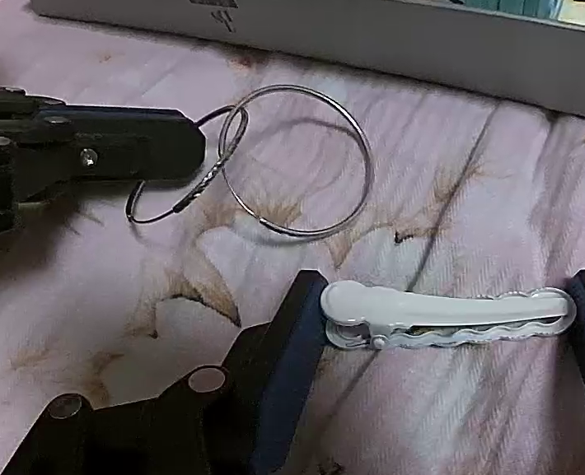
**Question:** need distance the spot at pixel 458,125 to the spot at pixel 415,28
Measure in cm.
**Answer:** Best guess: 3.2 cm.

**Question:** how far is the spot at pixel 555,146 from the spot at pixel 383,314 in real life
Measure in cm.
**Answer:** Best guess: 7.1 cm.

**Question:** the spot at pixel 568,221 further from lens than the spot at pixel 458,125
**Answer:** No.

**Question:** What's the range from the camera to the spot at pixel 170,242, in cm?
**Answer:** Its depth is about 14.7 cm.

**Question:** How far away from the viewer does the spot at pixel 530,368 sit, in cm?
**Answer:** Approximately 9.7 cm.

